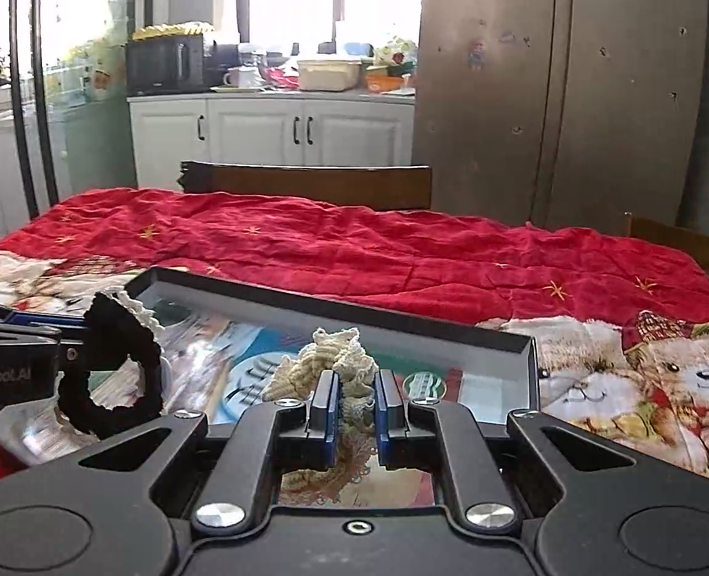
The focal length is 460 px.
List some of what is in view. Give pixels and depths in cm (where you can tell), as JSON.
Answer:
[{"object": "cream crocheted scrunchie", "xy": [326, 363]}, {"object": "box", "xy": [378, 323], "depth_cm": 33.5}]

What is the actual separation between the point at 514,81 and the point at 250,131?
1.095 meters

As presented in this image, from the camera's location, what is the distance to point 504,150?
1282 mm

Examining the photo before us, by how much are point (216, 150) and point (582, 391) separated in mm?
1878

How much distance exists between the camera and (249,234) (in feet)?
1.700

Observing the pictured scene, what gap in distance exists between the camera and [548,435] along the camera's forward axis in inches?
3.20

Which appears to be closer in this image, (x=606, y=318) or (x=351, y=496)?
(x=351, y=496)

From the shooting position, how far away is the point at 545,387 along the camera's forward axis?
312mm

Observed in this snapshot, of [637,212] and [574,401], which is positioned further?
[637,212]

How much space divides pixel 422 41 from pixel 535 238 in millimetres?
927

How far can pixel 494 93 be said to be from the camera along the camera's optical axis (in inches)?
47.75

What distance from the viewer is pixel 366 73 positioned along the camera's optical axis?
5.939 feet

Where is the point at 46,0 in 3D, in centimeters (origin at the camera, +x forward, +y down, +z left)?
(130.3, -117.6, 128.8)

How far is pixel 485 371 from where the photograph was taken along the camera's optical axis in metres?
0.316

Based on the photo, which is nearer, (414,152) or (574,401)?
(574,401)

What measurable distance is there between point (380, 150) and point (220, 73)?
0.850 metres

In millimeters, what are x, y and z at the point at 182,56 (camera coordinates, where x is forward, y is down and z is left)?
(1724, -1002, 754)

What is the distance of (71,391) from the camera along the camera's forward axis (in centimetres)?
16.3
